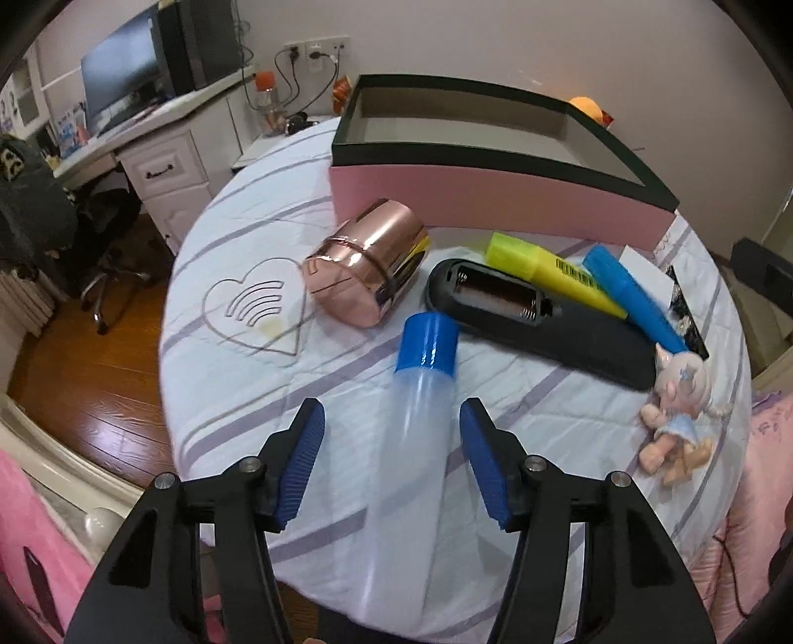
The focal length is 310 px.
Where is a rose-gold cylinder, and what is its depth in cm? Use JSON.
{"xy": [367, 263], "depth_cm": 12.7}
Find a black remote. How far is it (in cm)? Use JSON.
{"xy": [545, 327], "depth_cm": 13.8}
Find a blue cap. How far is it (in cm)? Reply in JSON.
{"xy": [427, 345], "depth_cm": 11.7}
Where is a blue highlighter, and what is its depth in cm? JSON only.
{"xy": [630, 297], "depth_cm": 14.0}
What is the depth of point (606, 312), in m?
0.151
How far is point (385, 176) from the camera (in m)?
0.164
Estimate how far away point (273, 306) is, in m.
0.154
